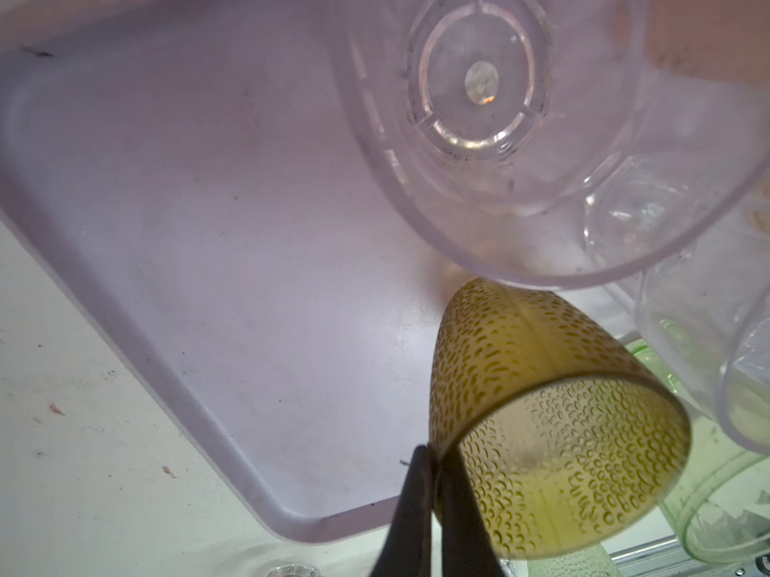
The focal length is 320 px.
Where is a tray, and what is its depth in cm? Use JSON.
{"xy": [166, 163], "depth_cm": 12.6}
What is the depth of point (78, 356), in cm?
15.7
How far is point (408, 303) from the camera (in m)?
0.163
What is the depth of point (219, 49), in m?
0.114
